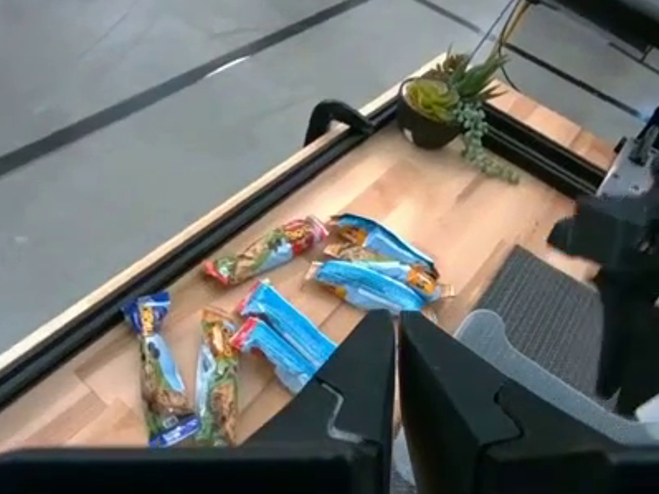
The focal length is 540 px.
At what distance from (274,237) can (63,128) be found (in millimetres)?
1581

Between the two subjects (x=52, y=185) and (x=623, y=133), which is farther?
(x=623, y=133)

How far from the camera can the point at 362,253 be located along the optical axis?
0.551m

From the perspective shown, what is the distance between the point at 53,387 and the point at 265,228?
0.243 metres

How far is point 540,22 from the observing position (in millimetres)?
3101

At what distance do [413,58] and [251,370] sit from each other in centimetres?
233.8

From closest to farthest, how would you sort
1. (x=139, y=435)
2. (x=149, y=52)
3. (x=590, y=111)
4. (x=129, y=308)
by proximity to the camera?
(x=139, y=435)
(x=129, y=308)
(x=149, y=52)
(x=590, y=111)

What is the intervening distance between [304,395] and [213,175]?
1.777m

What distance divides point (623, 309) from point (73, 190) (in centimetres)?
164.6

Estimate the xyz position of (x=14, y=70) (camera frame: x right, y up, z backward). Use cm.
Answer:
(-115.3, 64.7, -196.9)

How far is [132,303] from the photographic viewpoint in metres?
0.464

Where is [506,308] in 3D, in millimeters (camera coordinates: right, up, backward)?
(187, -65, -562)

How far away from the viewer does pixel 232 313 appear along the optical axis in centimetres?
49.5

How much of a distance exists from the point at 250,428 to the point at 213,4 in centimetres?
249.6

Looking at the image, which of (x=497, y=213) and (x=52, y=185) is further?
(x=52, y=185)

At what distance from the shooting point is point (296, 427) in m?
0.062

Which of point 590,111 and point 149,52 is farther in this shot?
point 590,111

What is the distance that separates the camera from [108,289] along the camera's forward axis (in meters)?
0.476

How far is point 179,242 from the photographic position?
522 mm

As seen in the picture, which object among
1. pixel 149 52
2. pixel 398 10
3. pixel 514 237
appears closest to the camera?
pixel 514 237

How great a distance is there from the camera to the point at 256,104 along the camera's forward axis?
81.80 inches

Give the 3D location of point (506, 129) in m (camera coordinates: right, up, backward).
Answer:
(0.254, 0.168, -0.756)

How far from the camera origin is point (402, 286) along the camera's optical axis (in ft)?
1.708
